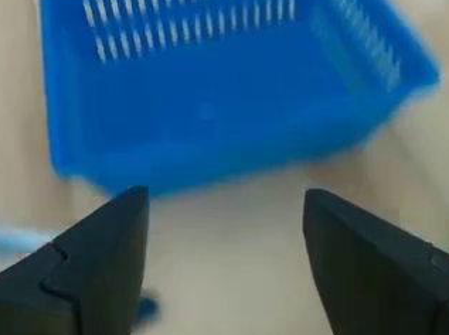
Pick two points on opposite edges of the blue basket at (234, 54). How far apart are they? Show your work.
Physical size ≈ 15.2 cm
Edge pixels: (47, 98), (405, 25)
Apparent size = √((405 − 47)² + (98 − 25)²) = 365 px
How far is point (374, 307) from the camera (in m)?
0.073
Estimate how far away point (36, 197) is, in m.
0.225
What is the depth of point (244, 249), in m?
0.203
